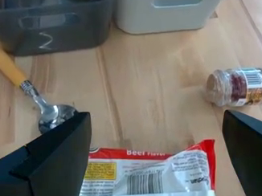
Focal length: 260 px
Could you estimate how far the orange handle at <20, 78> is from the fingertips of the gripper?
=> roughly 21.7 cm
